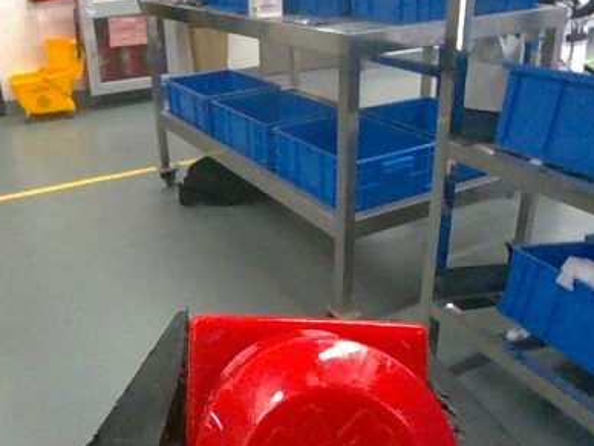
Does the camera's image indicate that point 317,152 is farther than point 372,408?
Yes

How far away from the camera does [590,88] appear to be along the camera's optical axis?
118.6 centimetres

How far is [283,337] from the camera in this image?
79mm

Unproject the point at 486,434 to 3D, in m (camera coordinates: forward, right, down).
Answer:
(0.077, 0.022, 0.025)

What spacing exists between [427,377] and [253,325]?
2.4 centimetres

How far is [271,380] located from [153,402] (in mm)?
16

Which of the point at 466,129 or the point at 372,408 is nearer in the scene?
the point at 372,408

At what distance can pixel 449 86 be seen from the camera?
4.475 ft

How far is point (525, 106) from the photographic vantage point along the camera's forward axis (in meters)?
1.311

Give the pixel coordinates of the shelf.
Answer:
[343, 45]

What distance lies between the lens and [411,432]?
2.66 inches

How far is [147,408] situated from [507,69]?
139.9cm

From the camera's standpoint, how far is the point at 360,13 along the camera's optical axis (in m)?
1.885

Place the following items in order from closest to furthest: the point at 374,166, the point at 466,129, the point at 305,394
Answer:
the point at 305,394, the point at 466,129, the point at 374,166

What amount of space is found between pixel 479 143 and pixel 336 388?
1.389 meters

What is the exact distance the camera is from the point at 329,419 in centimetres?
6.7

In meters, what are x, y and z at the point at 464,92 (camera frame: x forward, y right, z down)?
(1.381, 0.363, -0.285)

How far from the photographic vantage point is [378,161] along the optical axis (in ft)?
5.747

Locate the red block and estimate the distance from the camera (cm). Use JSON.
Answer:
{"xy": [320, 442], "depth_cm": 6.6}
